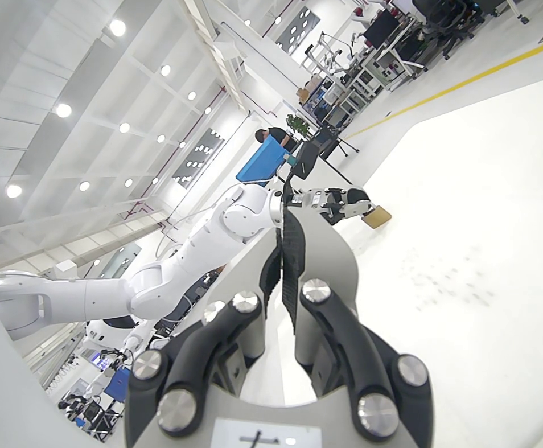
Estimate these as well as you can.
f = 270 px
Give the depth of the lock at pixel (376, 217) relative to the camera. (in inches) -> roughly 19.4 inches
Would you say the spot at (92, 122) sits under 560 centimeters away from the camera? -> yes
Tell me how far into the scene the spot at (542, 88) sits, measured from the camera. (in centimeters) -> roughly 33.5 centimeters
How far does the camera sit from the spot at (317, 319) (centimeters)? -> roughly 8.3 centimeters
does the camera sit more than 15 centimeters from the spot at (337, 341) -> no
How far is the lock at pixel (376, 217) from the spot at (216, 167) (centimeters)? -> roughly 654.2 centimeters
